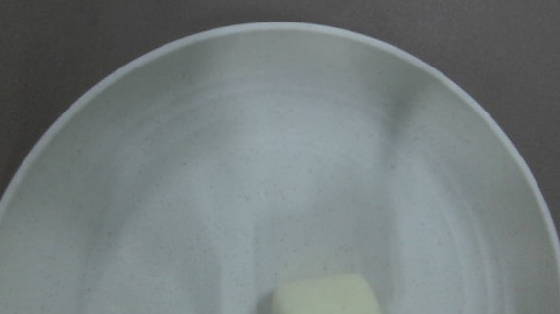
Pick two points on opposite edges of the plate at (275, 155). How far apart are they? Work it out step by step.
Actual size ≈ 18.0 cm
Edge pixels: (8, 186), (537, 186)
Size in the image = 537 - 8 = 529 px
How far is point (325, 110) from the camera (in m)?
0.178
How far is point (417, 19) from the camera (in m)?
0.192
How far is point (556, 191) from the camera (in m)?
0.188
